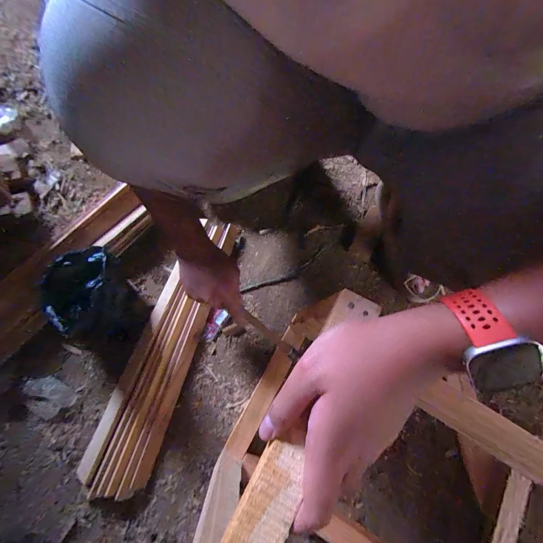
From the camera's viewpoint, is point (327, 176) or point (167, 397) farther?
point (327, 176)

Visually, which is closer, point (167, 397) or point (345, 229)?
point (167, 397)

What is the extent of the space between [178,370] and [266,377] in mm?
170

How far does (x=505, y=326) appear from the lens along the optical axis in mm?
158

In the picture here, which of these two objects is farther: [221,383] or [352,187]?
[352,187]

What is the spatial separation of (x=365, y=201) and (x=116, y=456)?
2.392ft

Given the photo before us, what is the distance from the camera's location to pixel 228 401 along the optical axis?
52.0 centimetres

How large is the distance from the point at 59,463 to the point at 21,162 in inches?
24.47

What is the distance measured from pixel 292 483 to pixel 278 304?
15.05 inches

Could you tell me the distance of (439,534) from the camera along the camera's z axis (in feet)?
1.615

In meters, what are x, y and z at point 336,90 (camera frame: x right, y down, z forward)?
(0.090, -0.252, 0.371)

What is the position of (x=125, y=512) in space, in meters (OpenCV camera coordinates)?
(-0.252, 0.415, 0.458)

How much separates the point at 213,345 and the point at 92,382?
0.240 meters

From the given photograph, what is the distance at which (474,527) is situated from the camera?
48.4cm

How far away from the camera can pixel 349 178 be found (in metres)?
0.666

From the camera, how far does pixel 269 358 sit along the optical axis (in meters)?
0.542

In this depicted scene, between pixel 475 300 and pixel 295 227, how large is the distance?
1.504 ft

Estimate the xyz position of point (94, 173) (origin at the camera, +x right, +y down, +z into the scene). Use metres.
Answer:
(-0.404, -0.222, 0.606)

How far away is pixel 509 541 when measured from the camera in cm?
46.6

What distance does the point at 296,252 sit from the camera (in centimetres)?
59.6

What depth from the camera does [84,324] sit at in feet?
1.737
